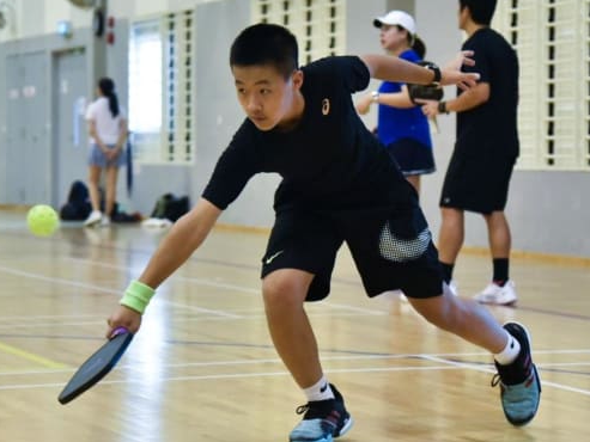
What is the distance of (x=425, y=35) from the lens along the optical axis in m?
13.2

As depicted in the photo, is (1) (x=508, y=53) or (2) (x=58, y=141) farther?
(2) (x=58, y=141)

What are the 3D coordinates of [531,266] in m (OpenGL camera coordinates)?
(1.84, -0.36, -11.10)

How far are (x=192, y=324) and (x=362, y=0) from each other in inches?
300

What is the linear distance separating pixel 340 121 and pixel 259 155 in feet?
0.84

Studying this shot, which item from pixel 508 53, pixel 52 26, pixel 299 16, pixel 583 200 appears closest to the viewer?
pixel 508 53

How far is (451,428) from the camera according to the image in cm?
446

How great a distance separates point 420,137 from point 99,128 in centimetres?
891

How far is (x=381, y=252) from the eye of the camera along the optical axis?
13.7 feet

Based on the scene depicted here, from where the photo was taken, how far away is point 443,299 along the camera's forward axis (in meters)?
4.22

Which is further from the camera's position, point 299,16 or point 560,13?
point 299,16

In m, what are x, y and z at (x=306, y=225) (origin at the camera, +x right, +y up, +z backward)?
(0.04, -0.01, -4.19)

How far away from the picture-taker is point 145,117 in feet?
61.8

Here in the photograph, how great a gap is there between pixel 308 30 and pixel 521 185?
4.10 m

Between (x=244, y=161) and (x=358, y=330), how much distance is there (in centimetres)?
304

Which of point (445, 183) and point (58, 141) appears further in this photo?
point (58, 141)

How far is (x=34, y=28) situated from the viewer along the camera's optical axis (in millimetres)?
21751

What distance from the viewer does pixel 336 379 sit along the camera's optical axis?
17.8ft

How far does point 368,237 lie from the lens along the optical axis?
417 centimetres

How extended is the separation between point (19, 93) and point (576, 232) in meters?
12.9

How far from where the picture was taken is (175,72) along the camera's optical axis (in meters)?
18.1

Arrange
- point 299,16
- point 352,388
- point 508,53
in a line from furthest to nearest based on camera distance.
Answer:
point 299,16, point 508,53, point 352,388

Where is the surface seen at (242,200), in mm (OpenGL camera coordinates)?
(-612, 244, -16551)
